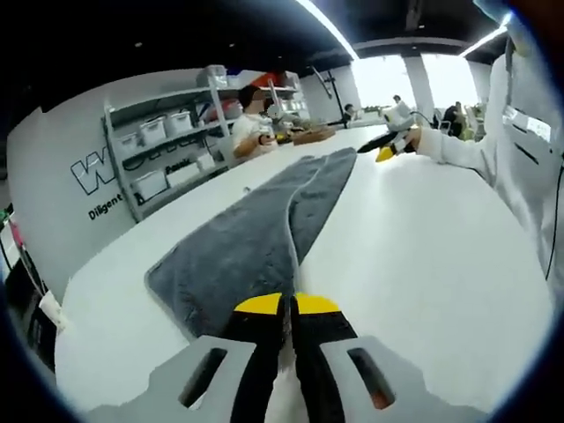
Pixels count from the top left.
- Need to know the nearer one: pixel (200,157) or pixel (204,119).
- Pixel (200,157)
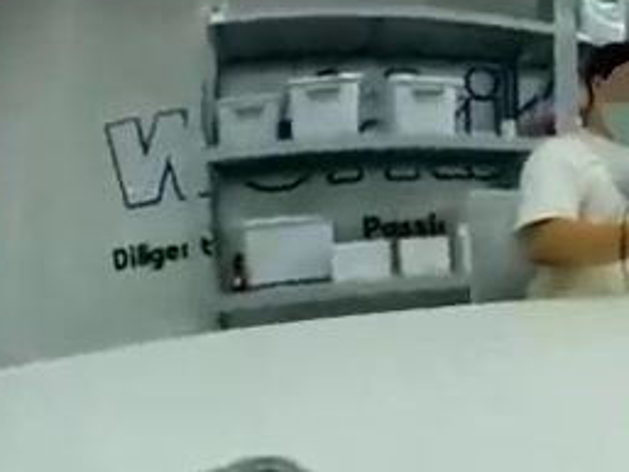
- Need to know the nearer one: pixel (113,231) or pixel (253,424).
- Pixel (253,424)
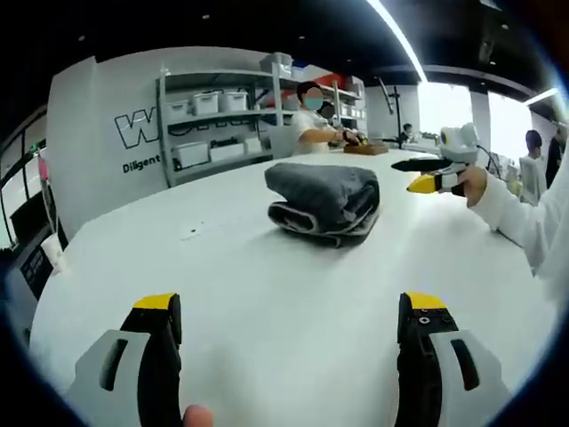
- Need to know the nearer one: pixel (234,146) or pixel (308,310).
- Pixel (308,310)
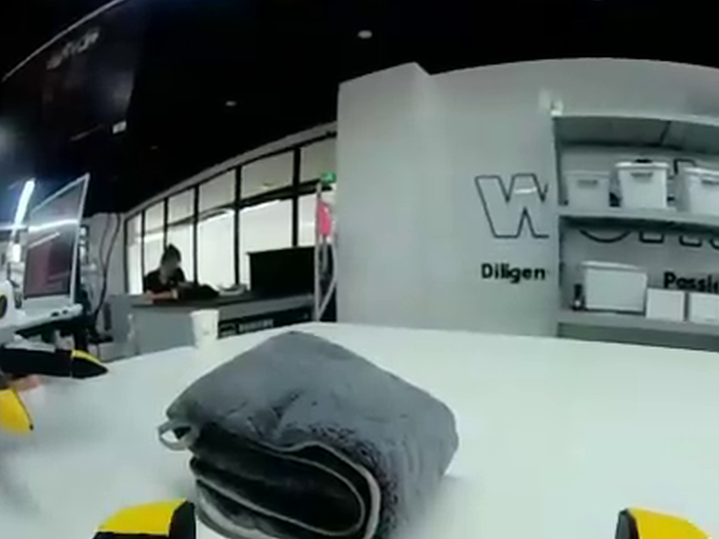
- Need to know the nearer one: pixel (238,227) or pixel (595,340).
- Pixel (595,340)
